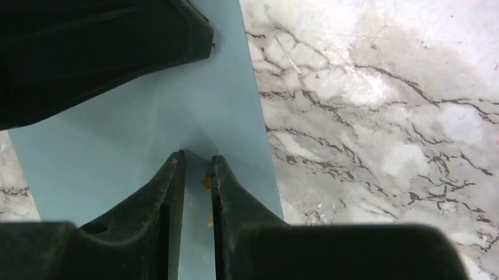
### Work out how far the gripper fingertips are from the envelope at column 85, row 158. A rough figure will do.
About 5 cm

